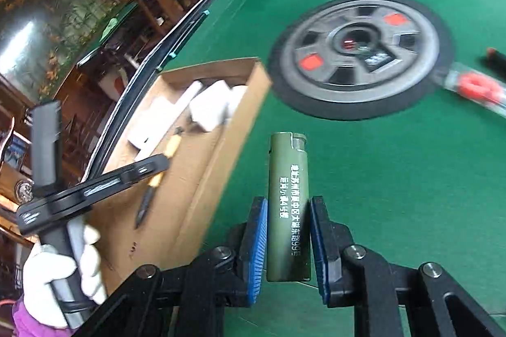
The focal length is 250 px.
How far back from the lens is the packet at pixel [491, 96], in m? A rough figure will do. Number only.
0.17

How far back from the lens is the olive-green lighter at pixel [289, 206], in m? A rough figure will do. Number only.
0.11

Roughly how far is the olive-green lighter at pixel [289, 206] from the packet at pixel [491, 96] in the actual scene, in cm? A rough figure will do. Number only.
20

